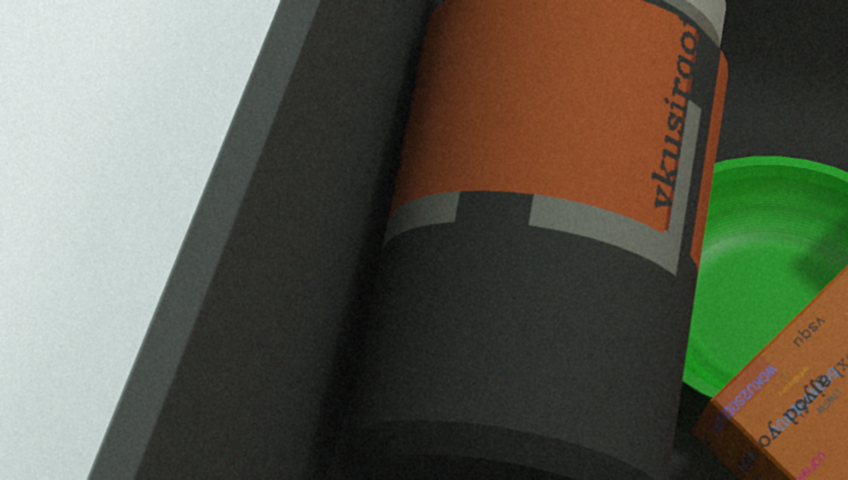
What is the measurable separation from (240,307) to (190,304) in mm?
34

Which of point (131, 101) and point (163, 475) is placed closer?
point (163, 475)

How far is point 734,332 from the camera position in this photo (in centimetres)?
63.8

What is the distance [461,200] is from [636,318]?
0.049 meters

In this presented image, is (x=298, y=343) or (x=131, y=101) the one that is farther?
(x=131, y=101)

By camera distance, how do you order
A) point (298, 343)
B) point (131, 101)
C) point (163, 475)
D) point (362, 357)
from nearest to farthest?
point (163, 475)
point (298, 343)
point (362, 357)
point (131, 101)

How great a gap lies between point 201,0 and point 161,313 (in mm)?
295

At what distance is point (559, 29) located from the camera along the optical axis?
56.9 centimetres

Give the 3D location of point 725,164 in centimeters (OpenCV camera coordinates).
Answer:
(8.1, -2.0, 65.5)

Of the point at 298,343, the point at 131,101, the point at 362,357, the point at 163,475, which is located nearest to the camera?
the point at 163,475

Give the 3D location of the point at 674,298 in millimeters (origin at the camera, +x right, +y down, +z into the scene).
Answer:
(58, 14, 565)

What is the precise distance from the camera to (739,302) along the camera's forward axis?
2.112 feet

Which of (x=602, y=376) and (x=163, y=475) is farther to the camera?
(x=602, y=376)

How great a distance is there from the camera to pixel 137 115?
0.690 meters

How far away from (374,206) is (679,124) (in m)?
0.080

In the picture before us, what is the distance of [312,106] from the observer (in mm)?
499

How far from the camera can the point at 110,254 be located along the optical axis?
2.163 ft

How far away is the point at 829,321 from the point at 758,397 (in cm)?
2.5

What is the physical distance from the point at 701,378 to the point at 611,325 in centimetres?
8.0

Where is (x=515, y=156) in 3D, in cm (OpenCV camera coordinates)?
(2.1, -1.9, 55.9)

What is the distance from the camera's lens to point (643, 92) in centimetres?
56.8

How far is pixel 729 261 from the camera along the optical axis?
652 mm

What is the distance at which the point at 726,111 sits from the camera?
2.267ft
